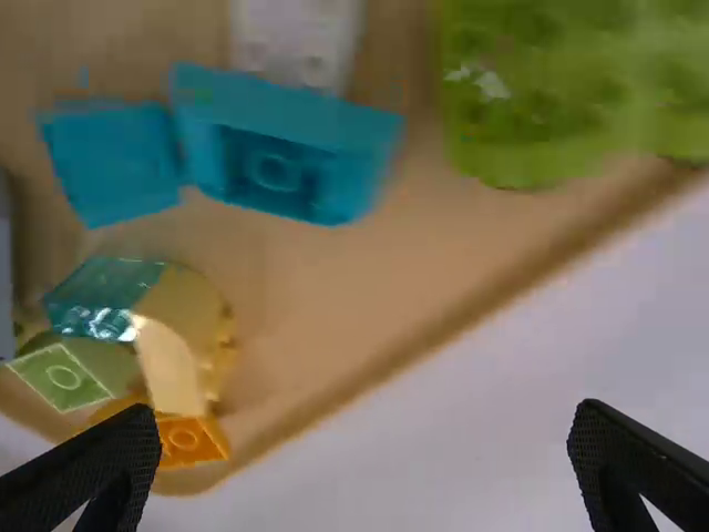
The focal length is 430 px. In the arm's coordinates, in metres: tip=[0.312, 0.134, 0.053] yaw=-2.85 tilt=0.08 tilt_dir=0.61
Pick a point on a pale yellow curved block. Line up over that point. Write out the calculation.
Pale yellow curved block: pixel (178, 334)
Spot straight below the gripper: (380, 268)
Offset right in the image ≈ -0.067 m
Offset up in the image ≈ -0.012 m
Image right, in the arm's axes = (cos(yaw), sin(yaw)) = (cos(-2.85), sin(-2.85)) = (-0.958, -0.287)
Image up, in the arm's axes = (-sin(yaw), cos(yaw)) = (0.287, -0.958)
Move = offset right · image right + offset up · image up = -0.067 · (-0.958, -0.287) + (-0.012) · (0.287, -0.958) = (0.061, 0.031) m
Goal = tip + move = (0.312, 0.134) + (0.061, 0.031) = (0.373, 0.165) m
Distance to move = √(0.061² + 0.031²) = 0.068 m
Lined up already (within 0.02 m)? 0.068 ≥ 0.02, so no
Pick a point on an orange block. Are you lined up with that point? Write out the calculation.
Orange block: pixel (191, 442)
Spot straight below the gripper: (380, 268)
Offset right in the image ≈ -0.083 m
Offset up in the image ≈ -0.082 m
Image right, in the arm's axes = (cos(yaw), sin(yaw)) = (cos(-2.85), sin(-2.85)) = (-0.958, -0.287)
Image up, in the arm's axes = (-sin(yaw), cos(yaw)) = (0.287, -0.958)
Move = offset right · image right + offset up · image up = -0.083 · (-0.958, -0.287) + (-0.082) · (0.287, -0.958) = (0.056, 0.102) m
Goal = tip + move = (0.312, 0.134) + (0.056, 0.102) = (0.368, 0.236) m
Distance to move = √(0.056² + 0.102²) = 0.116 m
Lined up (within 0.02 m)? 0.116 ≥ 0.02, so no
